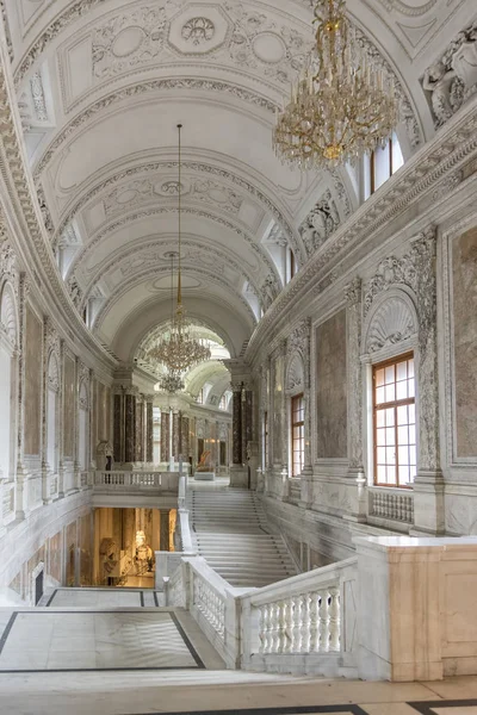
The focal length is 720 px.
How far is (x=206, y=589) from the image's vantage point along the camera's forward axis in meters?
9.94

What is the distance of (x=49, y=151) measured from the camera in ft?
43.9

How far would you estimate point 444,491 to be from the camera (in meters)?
9.42

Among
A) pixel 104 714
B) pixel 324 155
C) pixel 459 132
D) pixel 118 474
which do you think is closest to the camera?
pixel 104 714

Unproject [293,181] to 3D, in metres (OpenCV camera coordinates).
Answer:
(1.22, -3.86, 15.82)

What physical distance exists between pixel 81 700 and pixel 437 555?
7.86 ft

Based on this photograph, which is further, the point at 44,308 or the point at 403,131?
the point at 44,308

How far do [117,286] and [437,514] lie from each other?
18572 millimetres

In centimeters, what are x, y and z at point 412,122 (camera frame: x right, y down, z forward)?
(253, -343, 1051)

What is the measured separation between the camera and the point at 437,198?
982 centimetres

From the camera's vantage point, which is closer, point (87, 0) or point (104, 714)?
point (104, 714)

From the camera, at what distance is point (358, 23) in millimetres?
10398

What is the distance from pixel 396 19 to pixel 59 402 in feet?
40.7

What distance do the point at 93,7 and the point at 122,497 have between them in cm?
1714

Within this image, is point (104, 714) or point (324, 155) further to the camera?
point (324, 155)

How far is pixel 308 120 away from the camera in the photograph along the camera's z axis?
23.3ft

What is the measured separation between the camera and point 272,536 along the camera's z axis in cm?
1803

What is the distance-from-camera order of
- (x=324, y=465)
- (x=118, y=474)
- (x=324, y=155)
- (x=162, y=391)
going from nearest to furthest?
(x=324, y=155), (x=324, y=465), (x=118, y=474), (x=162, y=391)

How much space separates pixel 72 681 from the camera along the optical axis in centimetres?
577

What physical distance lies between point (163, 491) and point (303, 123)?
60.9 ft

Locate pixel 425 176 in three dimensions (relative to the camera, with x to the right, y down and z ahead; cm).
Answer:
(260, -252, 1005)

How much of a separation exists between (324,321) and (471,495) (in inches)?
277

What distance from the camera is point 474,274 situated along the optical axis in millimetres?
8844
